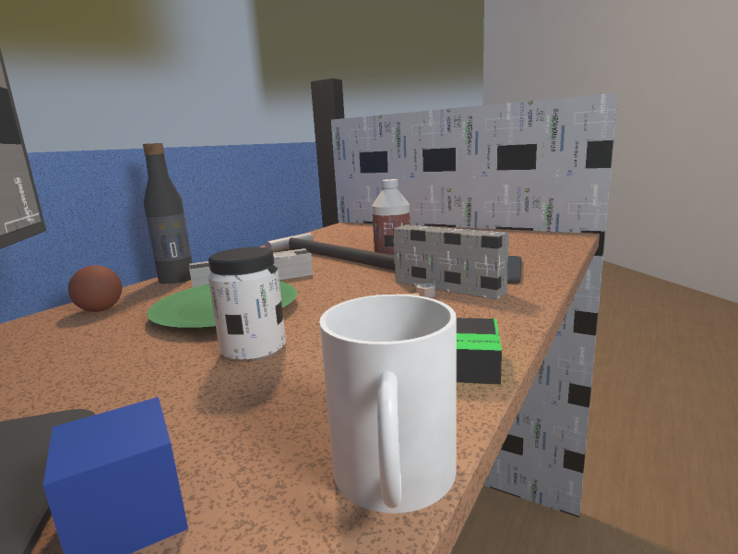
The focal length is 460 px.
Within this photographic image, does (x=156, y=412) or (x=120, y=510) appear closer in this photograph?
(x=120, y=510)

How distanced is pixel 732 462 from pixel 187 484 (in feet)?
5.372

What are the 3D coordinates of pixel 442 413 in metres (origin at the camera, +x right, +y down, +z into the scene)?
(0.042, 0.079, 0.264)

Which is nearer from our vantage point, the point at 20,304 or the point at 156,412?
the point at 156,412

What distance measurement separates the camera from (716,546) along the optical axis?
1081 millimetres

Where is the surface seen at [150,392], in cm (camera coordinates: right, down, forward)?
(-20.2, 10.7, 42.3)

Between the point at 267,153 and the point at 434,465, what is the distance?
1.028 m

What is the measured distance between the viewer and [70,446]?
0.252 meters

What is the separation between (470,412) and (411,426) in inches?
5.00

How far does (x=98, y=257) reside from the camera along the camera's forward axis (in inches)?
32.34

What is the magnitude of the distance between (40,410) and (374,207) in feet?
1.885

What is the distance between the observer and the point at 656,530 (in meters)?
1.133

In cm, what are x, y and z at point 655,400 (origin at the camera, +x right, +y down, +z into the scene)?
(105.3, 45.3, 167.6)

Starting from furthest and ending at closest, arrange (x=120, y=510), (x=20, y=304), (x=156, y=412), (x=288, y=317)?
(x=20, y=304) > (x=288, y=317) > (x=156, y=412) > (x=120, y=510)

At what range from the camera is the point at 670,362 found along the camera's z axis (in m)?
1.942

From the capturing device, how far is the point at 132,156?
85.7 cm

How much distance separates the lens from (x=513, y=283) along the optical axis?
67.8cm

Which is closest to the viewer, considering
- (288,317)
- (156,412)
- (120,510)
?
(120,510)

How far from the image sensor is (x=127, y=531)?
0.249 m

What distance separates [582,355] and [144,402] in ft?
3.325

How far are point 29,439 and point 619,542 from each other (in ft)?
4.143

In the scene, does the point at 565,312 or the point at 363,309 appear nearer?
the point at 363,309

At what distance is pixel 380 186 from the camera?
122.6 cm
